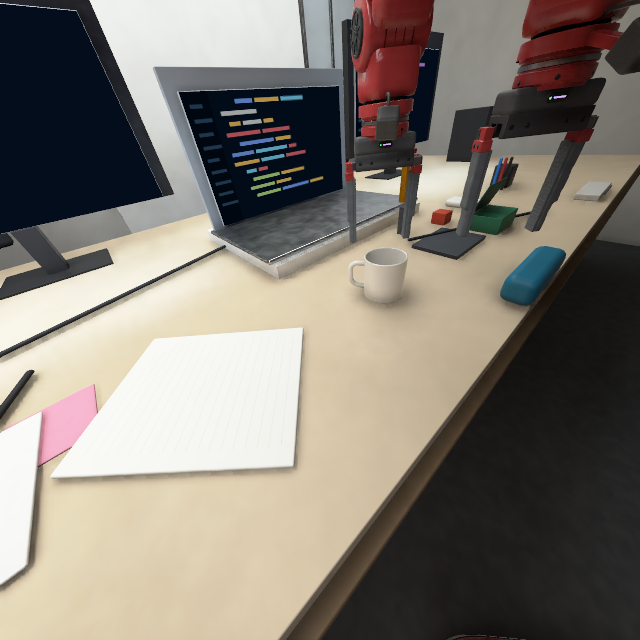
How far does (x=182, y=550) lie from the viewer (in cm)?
24.8

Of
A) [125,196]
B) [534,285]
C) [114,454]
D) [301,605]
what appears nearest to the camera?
[301,605]

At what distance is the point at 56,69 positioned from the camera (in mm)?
693

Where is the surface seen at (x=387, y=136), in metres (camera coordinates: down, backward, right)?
(-0.207, -0.272, 0.076)

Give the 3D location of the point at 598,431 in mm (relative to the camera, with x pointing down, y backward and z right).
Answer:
(447, -965, 1117)

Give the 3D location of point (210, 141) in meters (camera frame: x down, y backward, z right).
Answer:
(-0.566, -0.763, -0.347)

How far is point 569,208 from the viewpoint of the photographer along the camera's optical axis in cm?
86.3

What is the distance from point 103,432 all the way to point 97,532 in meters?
0.13

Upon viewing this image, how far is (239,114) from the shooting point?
0.78 m

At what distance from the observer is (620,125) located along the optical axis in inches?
71.39

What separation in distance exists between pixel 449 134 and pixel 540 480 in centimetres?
319.8

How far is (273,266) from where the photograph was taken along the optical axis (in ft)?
2.17

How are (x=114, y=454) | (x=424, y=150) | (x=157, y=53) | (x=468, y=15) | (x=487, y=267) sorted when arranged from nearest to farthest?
(x=114, y=454) < (x=487, y=267) < (x=157, y=53) < (x=468, y=15) < (x=424, y=150)

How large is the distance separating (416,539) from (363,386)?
76.2 cm

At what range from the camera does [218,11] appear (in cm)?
145.7

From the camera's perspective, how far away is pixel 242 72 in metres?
0.75

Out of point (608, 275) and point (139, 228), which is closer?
point (139, 228)

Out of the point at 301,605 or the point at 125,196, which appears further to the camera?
the point at 125,196

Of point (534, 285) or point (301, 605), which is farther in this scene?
point (534, 285)

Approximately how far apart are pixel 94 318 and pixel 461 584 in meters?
1.25

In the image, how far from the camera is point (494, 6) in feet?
6.52

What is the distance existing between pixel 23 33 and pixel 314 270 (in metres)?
0.99

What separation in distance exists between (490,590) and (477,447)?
41.0 centimetres
